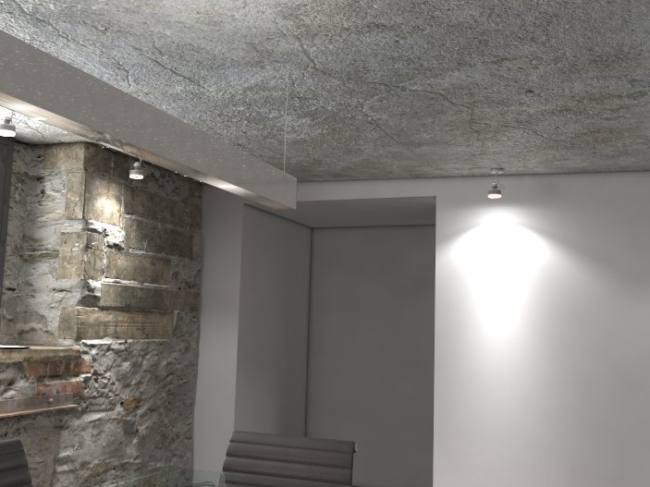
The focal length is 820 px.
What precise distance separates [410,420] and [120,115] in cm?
492

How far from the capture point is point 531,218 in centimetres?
485

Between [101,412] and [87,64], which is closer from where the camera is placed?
[87,64]

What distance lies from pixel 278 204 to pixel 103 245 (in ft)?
6.36

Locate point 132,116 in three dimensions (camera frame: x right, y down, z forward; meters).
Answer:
(-0.44, -0.29, 1.86)

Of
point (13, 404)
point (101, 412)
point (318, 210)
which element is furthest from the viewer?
point (318, 210)

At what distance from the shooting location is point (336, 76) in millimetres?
3040

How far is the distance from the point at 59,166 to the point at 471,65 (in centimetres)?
241

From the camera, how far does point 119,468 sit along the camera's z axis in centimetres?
455

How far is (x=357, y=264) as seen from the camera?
259 inches

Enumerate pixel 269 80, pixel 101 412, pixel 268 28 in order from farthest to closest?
pixel 101 412 > pixel 269 80 > pixel 268 28

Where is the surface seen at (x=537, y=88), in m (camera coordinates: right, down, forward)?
(0.81, -0.59, 3.14)

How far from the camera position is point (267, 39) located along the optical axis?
266 cm

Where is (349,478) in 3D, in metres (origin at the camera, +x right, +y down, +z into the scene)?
(0.08, 0.79, 2.78)

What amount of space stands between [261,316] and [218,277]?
0.48m

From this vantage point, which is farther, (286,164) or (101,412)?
(286,164)

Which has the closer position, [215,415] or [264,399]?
[215,415]

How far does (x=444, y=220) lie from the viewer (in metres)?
5.01

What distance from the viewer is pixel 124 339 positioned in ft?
15.1

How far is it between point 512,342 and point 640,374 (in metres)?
0.69

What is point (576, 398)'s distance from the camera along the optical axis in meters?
4.68

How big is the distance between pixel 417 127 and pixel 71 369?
2095 millimetres

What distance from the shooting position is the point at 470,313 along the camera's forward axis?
4.91 metres
